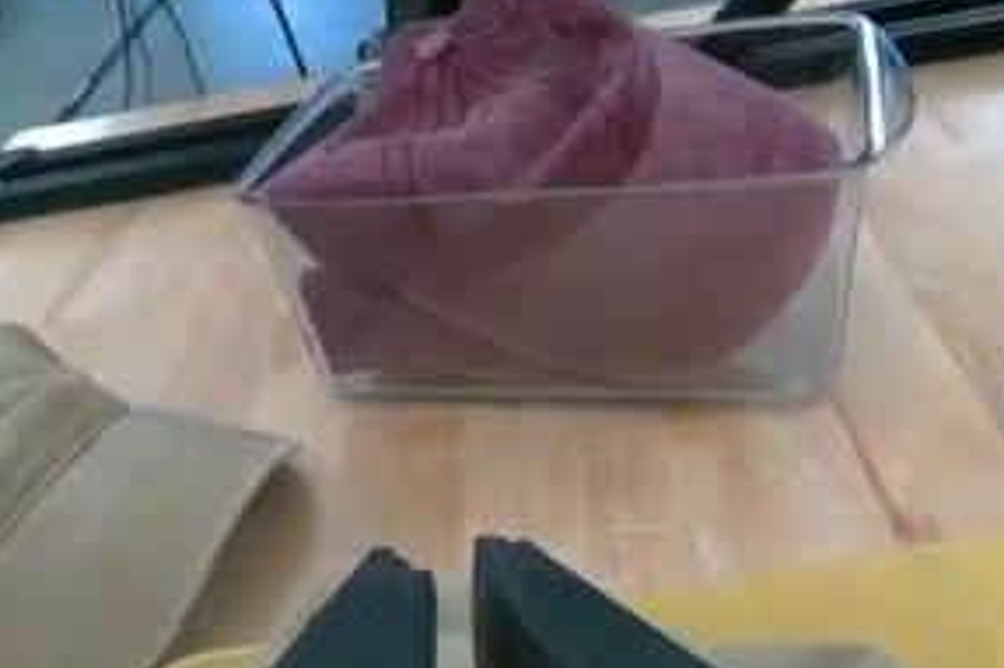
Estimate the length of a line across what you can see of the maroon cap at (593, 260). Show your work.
Physical size ≈ 18.0 cm
Edges: (377, 85), (719, 363)
Size in the image = √((719 - 377)² + (363 - 85)²) = 441 px
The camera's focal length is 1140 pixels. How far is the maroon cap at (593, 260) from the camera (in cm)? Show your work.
Distance = focal length × physical size / size in the image = 1140 × 18.0 / 441 = 46.5 cm
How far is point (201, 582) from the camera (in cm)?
37.8
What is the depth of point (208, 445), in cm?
42.4
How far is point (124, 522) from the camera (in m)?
0.39
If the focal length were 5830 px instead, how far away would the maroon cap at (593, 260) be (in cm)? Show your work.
Distance = focal length × physical size / size in the image = 5830 × 18.0 / 441 = 238.0 cm
